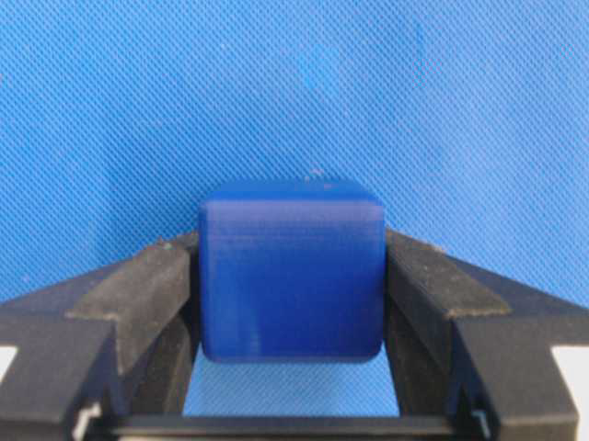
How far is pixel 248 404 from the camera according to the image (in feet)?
0.60

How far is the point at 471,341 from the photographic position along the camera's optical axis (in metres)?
0.09

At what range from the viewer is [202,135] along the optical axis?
165mm

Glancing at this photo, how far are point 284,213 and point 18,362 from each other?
62 millimetres

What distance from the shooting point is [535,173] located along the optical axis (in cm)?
16.8

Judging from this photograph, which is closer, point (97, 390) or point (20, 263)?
point (97, 390)

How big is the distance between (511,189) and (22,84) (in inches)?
5.56

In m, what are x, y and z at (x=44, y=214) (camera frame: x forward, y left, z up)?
(0.169, 0.069, 0.001)

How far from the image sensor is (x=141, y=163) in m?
0.17

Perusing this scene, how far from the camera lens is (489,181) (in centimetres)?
16.9

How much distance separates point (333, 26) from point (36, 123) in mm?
87

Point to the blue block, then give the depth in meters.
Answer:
(291, 276), 0.132 meters

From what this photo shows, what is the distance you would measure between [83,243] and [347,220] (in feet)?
0.27

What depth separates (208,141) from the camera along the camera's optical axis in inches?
6.50

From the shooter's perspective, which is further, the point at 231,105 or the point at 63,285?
the point at 231,105

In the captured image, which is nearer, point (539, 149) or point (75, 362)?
point (75, 362)

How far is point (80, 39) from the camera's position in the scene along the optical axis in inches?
6.26

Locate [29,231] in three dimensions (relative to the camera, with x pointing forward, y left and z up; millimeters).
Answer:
(170, 74, -4)
